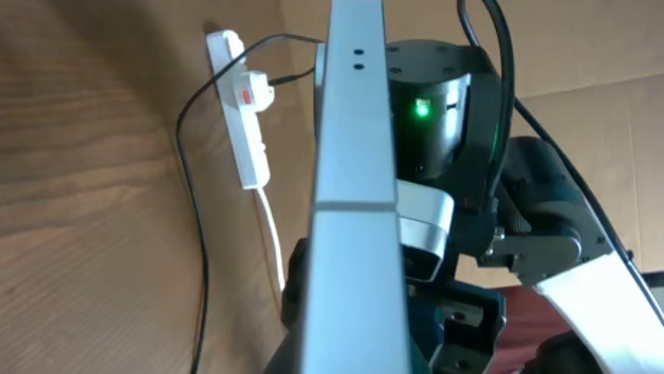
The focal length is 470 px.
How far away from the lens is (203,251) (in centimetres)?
49.7

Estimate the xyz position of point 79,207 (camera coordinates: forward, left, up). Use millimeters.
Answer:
(329, 176, -14)

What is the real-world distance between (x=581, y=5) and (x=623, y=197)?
394 mm

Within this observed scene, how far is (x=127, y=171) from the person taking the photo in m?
0.387

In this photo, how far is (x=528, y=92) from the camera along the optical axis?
91.7cm

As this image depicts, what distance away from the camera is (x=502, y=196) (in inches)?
10.53

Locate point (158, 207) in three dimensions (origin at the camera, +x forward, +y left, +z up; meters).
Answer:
(0.428, 0.156, -0.019)

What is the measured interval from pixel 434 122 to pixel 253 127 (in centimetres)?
43.5

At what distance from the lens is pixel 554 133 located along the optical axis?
92.6cm

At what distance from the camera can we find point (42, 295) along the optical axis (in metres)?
0.289

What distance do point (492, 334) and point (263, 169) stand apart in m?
0.472

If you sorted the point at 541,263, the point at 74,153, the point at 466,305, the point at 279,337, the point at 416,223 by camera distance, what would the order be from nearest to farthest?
the point at 416,223 < the point at 466,305 < the point at 541,263 < the point at 74,153 < the point at 279,337

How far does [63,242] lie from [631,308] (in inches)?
14.86

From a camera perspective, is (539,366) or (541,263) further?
(539,366)

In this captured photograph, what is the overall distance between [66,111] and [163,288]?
0.170 metres

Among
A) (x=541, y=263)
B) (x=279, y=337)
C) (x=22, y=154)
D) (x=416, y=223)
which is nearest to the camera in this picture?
(x=416, y=223)

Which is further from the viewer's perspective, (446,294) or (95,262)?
(95,262)

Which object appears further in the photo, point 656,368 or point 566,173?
point 656,368

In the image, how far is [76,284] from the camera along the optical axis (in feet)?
1.042

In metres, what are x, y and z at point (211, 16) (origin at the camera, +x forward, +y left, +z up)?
(0.611, 0.158, 0.225)

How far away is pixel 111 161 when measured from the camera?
37.1 centimetres

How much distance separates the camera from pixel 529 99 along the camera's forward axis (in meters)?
0.920

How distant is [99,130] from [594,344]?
399 mm
